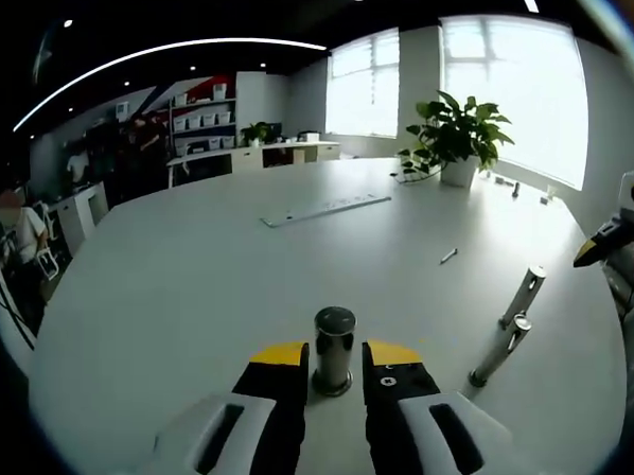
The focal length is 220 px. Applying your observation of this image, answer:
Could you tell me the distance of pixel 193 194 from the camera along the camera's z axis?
22.80 inches

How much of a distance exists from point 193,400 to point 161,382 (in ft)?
0.109

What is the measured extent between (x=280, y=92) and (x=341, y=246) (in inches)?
225.86

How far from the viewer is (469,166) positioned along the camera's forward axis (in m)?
0.623

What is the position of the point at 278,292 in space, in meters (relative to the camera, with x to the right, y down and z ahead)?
(-0.038, 0.053, 0.215)

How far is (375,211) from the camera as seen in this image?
421 millimetres

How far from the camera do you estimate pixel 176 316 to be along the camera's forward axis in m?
0.176

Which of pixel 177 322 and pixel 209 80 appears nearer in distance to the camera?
pixel 177 322

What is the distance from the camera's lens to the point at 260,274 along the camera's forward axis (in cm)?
24.2

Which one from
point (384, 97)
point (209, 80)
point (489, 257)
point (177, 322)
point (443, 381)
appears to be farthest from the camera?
point (209, 80)

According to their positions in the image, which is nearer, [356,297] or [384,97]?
[356,297]

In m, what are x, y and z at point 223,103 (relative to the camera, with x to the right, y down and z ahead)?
(-2.142, -3.006, 4.092)

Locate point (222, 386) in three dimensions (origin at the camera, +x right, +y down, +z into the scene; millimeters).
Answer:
(-68, 101, 121)

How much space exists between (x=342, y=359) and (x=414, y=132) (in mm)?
798

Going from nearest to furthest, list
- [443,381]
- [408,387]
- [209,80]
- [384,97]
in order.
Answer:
1. [408,387]
2. [443,381]
3. [384,97]
4. [209,80]

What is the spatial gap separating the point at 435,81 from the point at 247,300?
2.976m

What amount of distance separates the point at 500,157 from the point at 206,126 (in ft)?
16.768

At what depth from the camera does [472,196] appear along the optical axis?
1.907 ft

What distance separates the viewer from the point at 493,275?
223 millimetres

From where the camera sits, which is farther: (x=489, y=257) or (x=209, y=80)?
(x=209, y=80)

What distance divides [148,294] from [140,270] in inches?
2.64

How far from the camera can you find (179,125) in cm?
366.8

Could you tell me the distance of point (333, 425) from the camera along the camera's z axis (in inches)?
3.90
